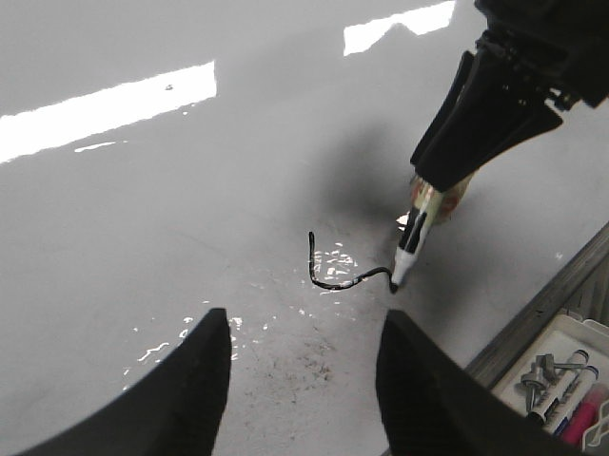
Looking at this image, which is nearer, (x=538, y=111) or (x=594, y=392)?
(x=538, y=111)

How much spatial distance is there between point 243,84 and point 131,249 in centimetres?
13.1

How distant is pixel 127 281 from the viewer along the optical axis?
9.06 inches

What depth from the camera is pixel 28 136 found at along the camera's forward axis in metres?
0.230

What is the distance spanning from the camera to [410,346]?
9.3 cm

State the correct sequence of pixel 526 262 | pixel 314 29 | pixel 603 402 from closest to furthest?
pixel 314 29
pixel 526 262
pixel 603 402

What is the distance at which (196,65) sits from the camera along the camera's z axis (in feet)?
0.955

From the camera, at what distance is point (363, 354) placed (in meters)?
0.281

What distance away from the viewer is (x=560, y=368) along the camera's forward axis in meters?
0.510

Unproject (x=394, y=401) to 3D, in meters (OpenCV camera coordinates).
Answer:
(0.018, 0.038, 0.094)

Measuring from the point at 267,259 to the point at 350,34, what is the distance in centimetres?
20.4

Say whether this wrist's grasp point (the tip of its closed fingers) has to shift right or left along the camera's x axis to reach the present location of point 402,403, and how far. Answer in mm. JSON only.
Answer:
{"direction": "right", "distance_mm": 19}

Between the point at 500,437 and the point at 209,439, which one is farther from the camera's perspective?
the point at 209,439

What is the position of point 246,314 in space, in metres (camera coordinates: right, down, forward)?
(-0.032, 0.057, 0.254)

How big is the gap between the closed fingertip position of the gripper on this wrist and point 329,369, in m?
0.162

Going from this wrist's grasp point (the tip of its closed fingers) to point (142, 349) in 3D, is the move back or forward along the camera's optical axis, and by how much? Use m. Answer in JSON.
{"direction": "forward", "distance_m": 0.108}

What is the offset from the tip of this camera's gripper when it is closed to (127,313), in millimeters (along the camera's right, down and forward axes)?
(-85, 17, 109)

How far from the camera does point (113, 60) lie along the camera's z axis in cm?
26.5

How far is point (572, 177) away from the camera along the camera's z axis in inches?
18.03

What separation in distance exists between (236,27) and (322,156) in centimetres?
10.4

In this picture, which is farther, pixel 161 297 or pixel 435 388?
pixel 161 297

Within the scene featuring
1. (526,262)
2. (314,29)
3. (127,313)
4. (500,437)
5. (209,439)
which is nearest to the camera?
(500,437)

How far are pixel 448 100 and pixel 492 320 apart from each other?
16.8 centimetres

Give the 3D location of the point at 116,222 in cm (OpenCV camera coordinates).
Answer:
(-9.5, 0.7, 23.7)

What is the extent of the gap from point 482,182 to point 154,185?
268mm

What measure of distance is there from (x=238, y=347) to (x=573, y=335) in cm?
48.5

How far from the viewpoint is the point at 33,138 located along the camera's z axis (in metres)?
0.231
